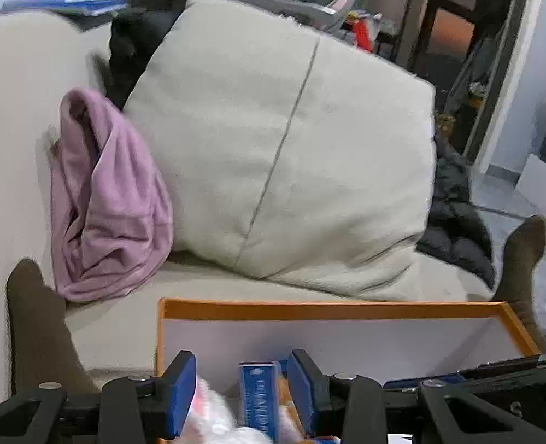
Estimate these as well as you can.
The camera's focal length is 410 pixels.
Range to pixel x=304, y=38? [inches] Leave out the unit.
22.3
Give a pixel on a blue card, and its distance along the optical axis in inches. Write "none" for anything that's not in the picture.
x=258, y=398, 10.0 in
Can you see the sofa seat?
yes
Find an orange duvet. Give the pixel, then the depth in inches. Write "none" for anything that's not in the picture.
none
